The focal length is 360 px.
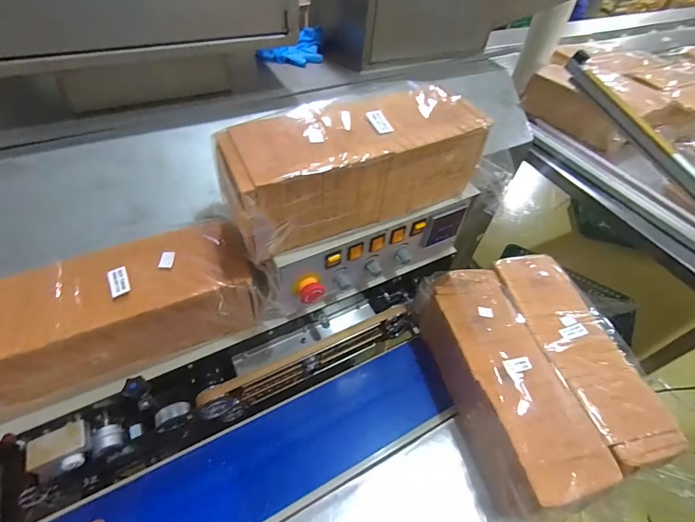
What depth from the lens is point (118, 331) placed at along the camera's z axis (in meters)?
0.442

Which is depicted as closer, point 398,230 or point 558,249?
point 398,230

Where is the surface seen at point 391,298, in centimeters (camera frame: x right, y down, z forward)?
(8.1, 6.8, 65.7)

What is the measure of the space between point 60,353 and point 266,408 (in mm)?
310

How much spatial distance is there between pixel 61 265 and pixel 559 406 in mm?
693

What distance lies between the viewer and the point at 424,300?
660mm

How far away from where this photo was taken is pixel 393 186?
471 mm

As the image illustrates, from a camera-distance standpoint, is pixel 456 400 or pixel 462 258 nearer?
pixel 456 400

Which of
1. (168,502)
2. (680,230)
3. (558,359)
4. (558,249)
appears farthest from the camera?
(558,249)

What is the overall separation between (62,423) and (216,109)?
0.519 meters

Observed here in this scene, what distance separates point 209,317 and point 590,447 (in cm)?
53.7

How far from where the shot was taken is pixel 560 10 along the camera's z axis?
1113mm

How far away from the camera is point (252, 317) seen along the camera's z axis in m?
0.536

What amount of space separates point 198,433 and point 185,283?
26.5 centimetres

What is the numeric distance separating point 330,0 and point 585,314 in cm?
105.8

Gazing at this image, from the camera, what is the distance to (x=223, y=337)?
0.535 meters

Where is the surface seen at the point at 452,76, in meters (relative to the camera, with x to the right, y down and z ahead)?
(0.235, -0.414, 0.804)

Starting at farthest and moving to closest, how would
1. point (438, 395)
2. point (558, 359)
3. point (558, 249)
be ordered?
point (558, 249), point (438, 395), point (558, 359)

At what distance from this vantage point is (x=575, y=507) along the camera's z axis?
1.423 feet

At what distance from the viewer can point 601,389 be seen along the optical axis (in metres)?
0.530

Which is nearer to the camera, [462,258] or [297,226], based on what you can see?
[297,226]

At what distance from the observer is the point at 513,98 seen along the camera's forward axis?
2.704ft

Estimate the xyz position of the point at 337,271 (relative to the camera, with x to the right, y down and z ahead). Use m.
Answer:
(-0.015, 0.015, 0.552)
